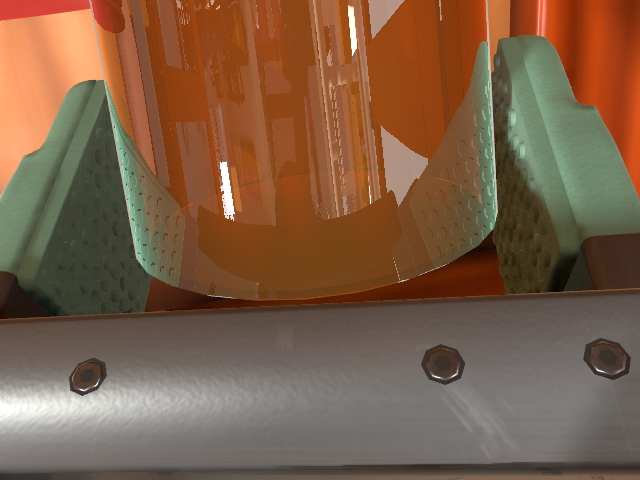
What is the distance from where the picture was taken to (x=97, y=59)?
319 mm

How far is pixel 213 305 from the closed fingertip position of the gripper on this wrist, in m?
0.272

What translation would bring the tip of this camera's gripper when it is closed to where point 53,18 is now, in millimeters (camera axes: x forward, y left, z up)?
(179, 147, 98)

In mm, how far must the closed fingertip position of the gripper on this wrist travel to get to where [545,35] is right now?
264

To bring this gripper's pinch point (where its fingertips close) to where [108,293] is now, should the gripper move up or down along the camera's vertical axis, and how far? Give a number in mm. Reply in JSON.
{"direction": "down", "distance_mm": 37}

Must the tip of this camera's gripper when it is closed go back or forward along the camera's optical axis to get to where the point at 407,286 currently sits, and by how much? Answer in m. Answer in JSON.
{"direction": "forward", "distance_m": 0.248}

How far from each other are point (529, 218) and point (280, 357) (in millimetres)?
52

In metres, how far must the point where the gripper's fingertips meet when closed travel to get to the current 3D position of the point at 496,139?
0.042

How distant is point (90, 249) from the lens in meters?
0.105

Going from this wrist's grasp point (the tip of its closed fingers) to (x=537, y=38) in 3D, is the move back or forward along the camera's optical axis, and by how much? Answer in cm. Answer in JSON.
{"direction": "back", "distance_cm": 2.3}

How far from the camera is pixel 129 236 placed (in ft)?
0.399

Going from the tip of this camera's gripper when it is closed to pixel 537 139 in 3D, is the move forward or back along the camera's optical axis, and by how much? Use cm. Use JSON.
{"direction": "back", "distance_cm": 3.8}

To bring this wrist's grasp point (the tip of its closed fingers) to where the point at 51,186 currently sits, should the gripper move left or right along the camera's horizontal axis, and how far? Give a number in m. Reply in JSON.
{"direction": "left", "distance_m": 0.047}

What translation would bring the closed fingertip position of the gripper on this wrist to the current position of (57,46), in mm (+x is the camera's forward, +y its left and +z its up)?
(184, 147, 84)

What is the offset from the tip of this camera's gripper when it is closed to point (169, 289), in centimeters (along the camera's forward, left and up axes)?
(25.0, 10.2, -6.1)

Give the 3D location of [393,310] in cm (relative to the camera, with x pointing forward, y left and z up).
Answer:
(6.8, -0.9, -0.9)

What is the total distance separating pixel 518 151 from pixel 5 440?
0.087 m

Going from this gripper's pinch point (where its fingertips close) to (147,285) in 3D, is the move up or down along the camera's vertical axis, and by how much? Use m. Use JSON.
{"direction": "down", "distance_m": 0.037}

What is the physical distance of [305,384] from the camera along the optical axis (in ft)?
0.209

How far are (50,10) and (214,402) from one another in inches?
9.90
